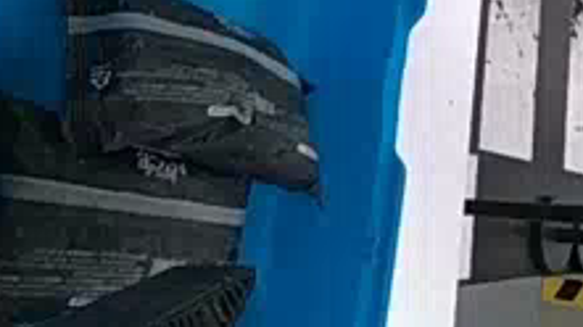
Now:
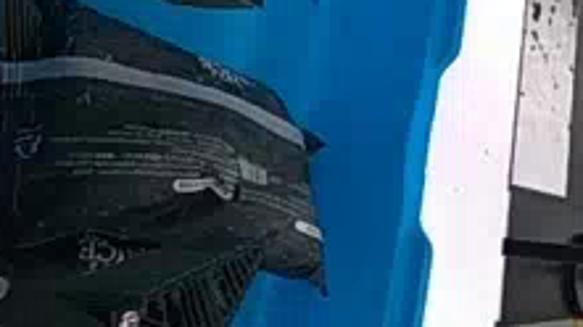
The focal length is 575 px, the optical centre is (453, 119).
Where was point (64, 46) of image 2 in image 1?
[118, 4]
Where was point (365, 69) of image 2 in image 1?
[347, 26]
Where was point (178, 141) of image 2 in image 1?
[209, 77]
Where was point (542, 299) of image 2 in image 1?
[509, 257]
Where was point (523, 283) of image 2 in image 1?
[492, 242]
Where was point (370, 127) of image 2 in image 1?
[353, 73]
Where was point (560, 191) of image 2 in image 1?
[526, 155]
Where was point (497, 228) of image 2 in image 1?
[461, 168]
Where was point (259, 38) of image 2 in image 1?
[258, 0]
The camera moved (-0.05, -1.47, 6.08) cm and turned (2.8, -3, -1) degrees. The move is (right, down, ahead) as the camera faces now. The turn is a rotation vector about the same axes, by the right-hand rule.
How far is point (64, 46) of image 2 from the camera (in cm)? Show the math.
In image 1: (118, 4)
Lens distortion: small
With the camera's turn undone = (118, 4) rotated by (-2.8, 3, 1) degrees = (162, 30)
Disparity in x = 162 − 64 = 98 px
Pixels from centre = 162 − 453 = -291 px
Depth = (focal length × move right − pixels from centre × move ahead) / disparity = (575 × (-0.05) − (-291) × 6.08) / 98 = (-28.75 − (-1769.28)) / 98 = 1740.53 / 98 = 17.8 cm
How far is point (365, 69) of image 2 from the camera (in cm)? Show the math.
In image 1: (347, 26)
Lens distortion: small
With the camera's turn undone = (347, 26) rotated by (-2.8, 3, 1) degrees = (380, 54)
Disparity in x = 380 − 365 = 15 px
Pixels from centre = 380 − 453 = -73 px
Depth = (focal length × move right − pixels from centre × move ahead) / disparity = (575 × (-0.05) − (-73) × 6.08) / 15 = (-28.75 − (-443.84)) / 15 = 415.09 / 15 = 27.7 cm
